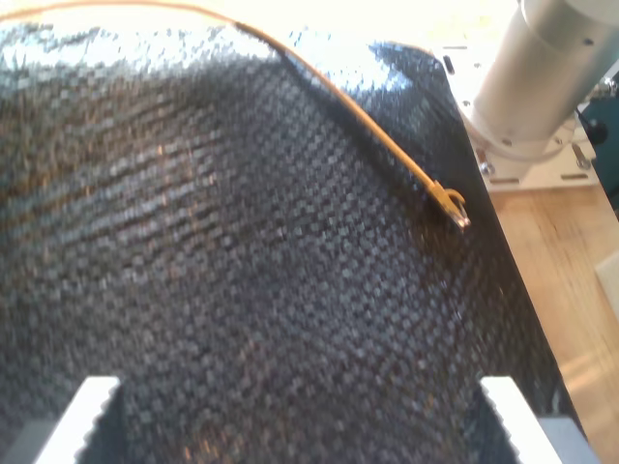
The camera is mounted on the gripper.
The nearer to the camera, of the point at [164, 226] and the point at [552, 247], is the point at [164, 226].
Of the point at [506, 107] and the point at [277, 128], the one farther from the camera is the point at [506, 107].
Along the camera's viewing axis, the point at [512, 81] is 523 mm out.
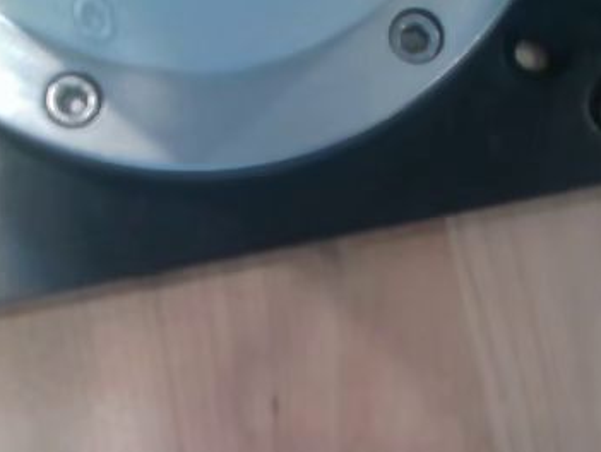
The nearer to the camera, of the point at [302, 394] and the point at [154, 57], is the point at [154, 57].
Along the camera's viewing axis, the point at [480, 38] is 161 mm out.
